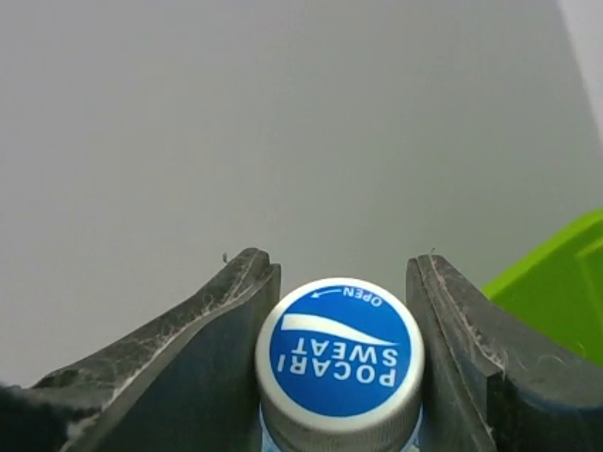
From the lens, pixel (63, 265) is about 0.57m away.
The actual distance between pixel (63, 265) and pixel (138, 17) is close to 0.23m.
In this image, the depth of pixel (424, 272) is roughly 0.12m.
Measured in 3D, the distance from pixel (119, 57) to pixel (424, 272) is 0.45m.
